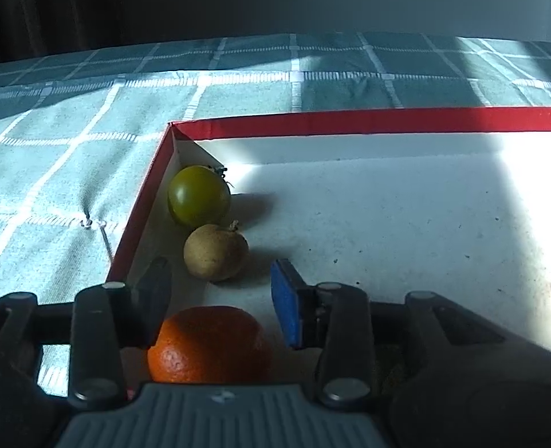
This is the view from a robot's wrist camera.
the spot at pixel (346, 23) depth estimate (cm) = 100.3
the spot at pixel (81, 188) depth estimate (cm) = 26.5
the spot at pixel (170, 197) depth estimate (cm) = 22.2
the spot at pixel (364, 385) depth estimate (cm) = 6.8
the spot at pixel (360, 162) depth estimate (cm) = 27.5
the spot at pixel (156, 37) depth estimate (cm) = 113.9
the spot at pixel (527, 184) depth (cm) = 25.1
